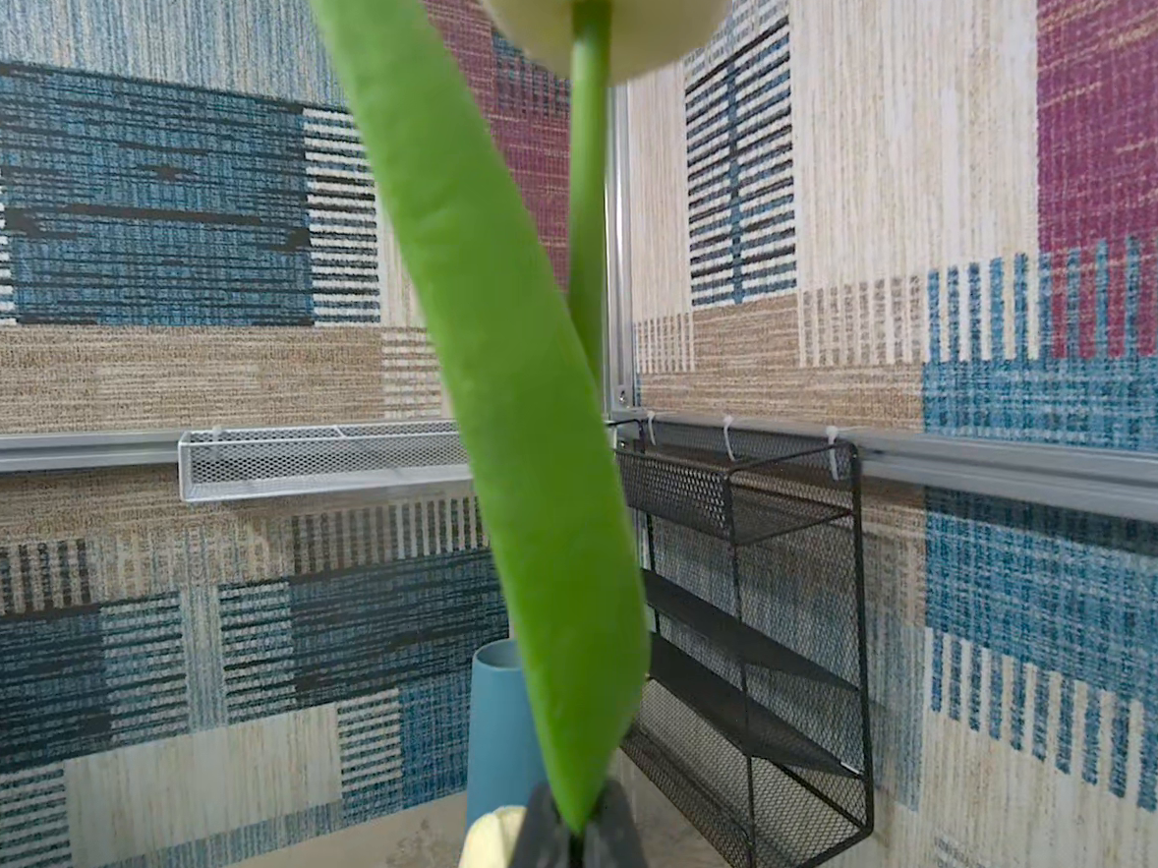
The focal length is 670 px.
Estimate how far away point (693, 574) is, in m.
0.77
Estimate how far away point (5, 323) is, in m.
0.60
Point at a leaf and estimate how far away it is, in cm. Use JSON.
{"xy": [575, 610], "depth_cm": 7.7}
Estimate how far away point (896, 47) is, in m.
0.48
